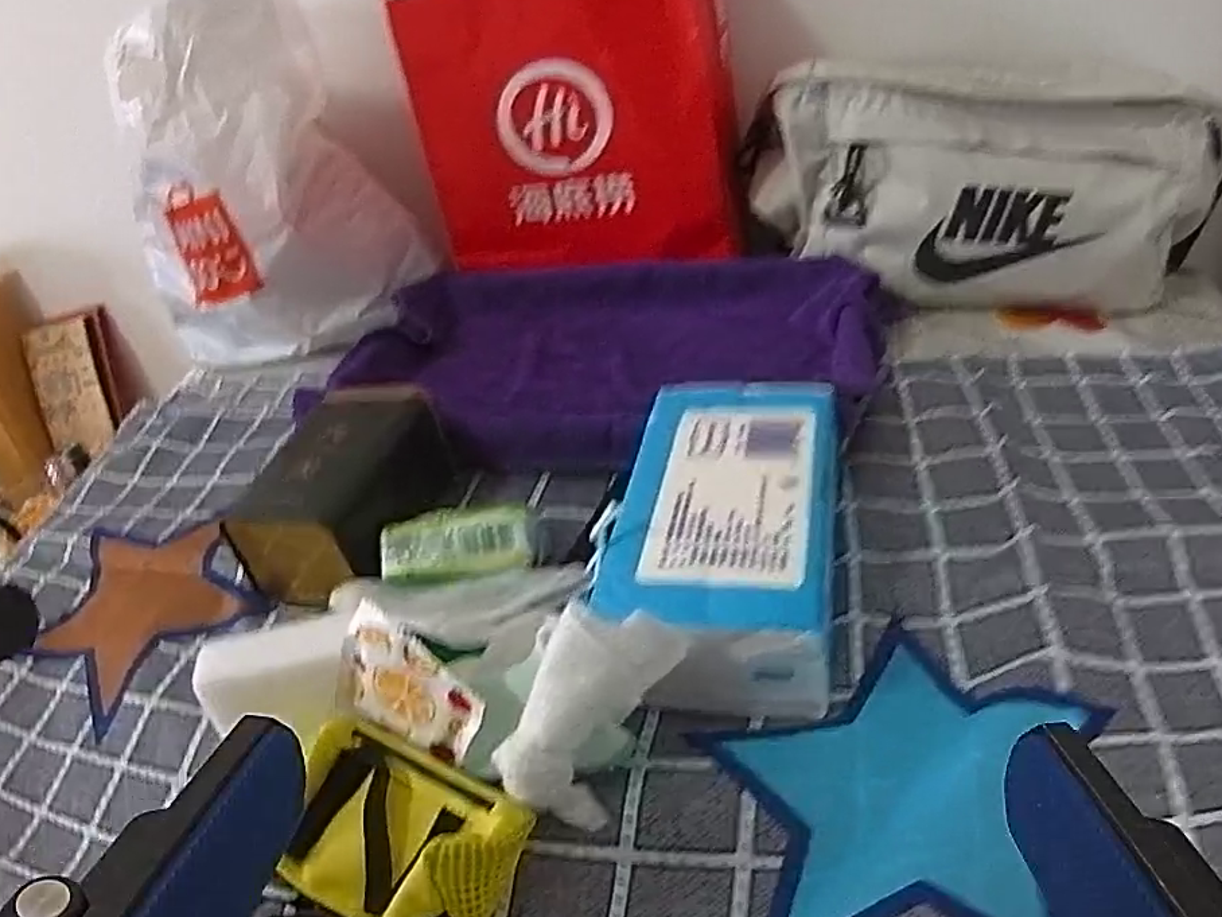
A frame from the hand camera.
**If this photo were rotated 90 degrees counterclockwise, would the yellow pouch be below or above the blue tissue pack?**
Below.

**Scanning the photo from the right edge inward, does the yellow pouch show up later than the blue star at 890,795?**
Yes.

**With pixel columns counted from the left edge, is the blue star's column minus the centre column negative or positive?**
Positive.

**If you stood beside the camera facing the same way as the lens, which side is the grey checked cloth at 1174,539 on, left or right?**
Right.

